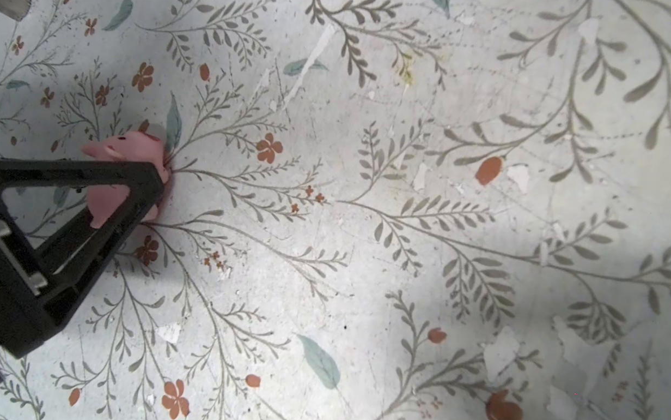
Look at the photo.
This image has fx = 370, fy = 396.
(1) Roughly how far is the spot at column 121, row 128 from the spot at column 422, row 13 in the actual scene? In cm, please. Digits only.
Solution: 18.2
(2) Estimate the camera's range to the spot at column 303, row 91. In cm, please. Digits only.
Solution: 17.8
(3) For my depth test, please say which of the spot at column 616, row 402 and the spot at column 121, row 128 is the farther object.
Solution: spot at column 121, row 128
